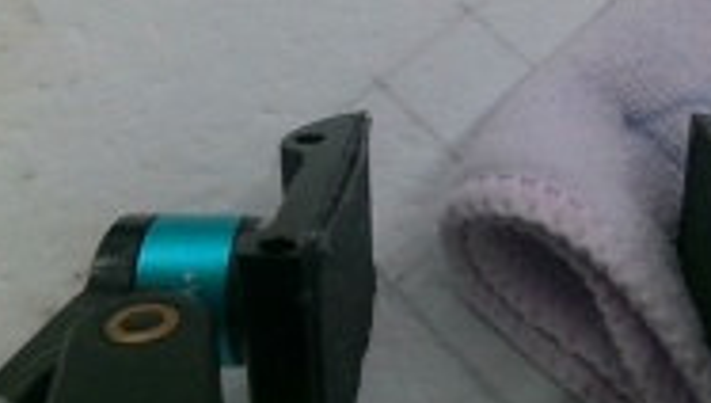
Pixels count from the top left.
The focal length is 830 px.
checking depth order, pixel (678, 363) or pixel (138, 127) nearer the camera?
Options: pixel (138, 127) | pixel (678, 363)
pixel (678, 363)
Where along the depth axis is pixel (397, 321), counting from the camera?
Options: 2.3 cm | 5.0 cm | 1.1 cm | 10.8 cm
10.8 cm
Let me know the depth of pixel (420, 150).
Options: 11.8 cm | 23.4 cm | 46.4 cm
11.8 cm
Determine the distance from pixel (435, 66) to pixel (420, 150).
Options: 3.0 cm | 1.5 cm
1.5 cm
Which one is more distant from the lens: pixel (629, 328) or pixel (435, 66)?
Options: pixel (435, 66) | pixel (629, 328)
pixel (435, 66)
